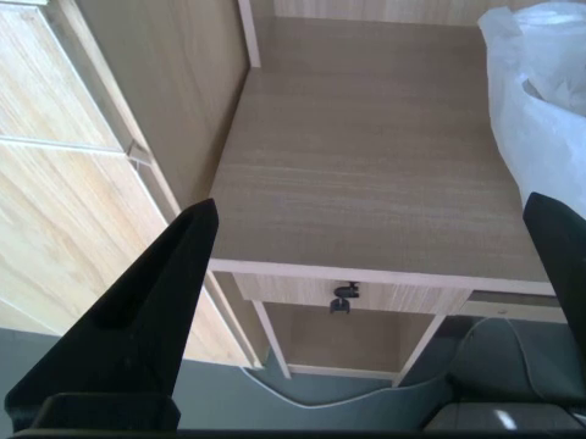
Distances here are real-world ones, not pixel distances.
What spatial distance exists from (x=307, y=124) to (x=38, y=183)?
0.31 m

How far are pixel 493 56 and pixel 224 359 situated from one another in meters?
0.86

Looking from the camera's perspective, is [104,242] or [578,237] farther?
[104,242]

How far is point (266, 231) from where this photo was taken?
1.480 feet

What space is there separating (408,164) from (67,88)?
359 millimetres

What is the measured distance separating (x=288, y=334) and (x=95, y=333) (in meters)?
0.87

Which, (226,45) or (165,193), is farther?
(226,45)

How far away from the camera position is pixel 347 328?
0.98 m

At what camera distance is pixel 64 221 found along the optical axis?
1.654ft

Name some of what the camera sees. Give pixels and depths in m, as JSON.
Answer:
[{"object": "bag", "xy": [552, 134], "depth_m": 0.308}]

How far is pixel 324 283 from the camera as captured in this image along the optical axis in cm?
45.7

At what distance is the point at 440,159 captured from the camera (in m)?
0.50

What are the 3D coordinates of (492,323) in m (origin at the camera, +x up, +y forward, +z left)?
(-0.291, 1.067, -0.555)

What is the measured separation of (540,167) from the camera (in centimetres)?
33.0

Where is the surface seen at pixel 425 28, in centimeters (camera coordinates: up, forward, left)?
(32.0, 66.4, -22.3)

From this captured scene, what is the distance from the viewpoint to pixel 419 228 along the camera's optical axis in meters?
0.44

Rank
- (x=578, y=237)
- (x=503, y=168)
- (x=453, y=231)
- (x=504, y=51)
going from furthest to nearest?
(x=503, y=168) → (x=453, y=231) → (x=504, y=51) → (x=578, y=237)

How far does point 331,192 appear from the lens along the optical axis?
0.48m
